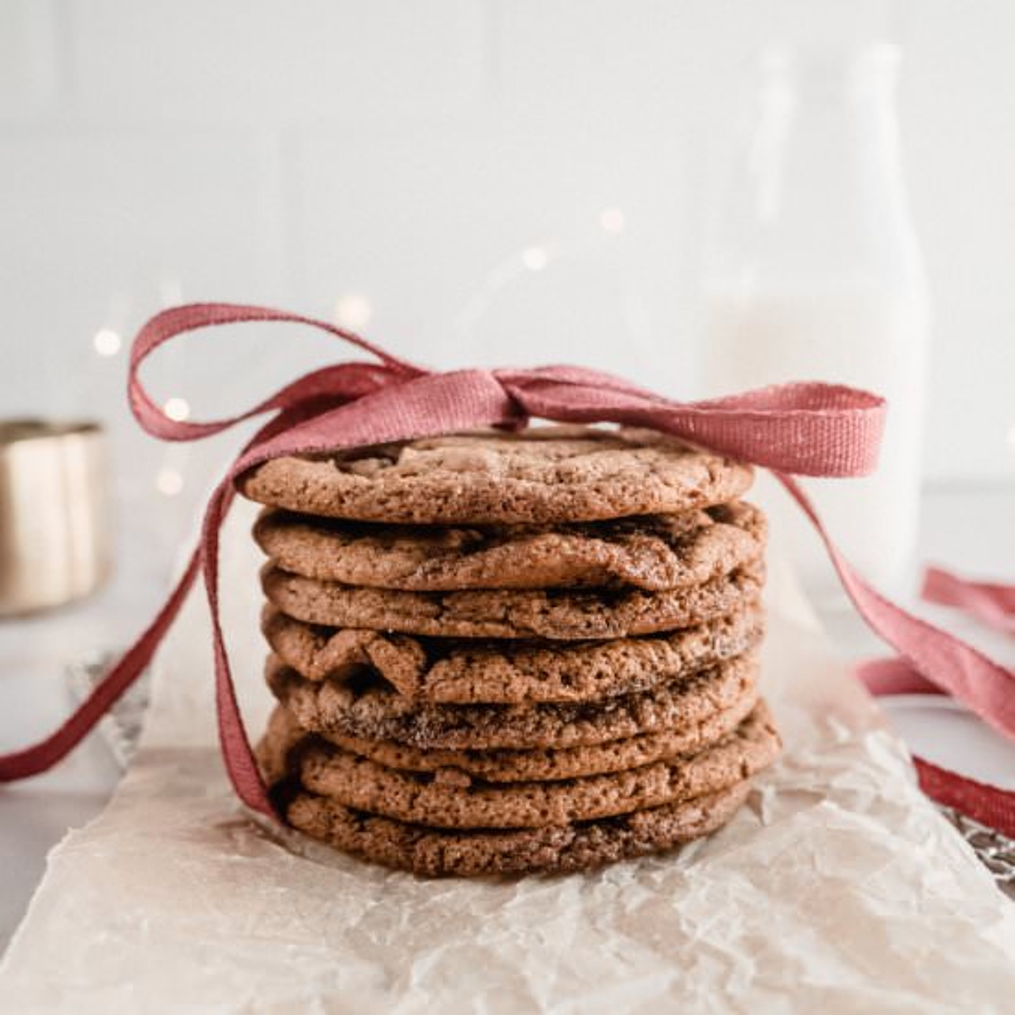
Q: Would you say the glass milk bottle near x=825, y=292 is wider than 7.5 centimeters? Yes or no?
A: No
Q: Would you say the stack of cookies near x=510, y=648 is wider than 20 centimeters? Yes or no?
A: No
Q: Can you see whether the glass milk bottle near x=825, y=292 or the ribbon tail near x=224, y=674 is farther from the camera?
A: Probably the glass milk bottle.
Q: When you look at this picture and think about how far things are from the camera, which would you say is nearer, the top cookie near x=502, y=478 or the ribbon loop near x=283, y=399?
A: The top cookie.
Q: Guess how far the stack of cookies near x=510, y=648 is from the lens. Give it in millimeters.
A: About 325 millimeters.
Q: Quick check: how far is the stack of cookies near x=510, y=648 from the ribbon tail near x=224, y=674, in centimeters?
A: Estimated: 5.6 centimeters.
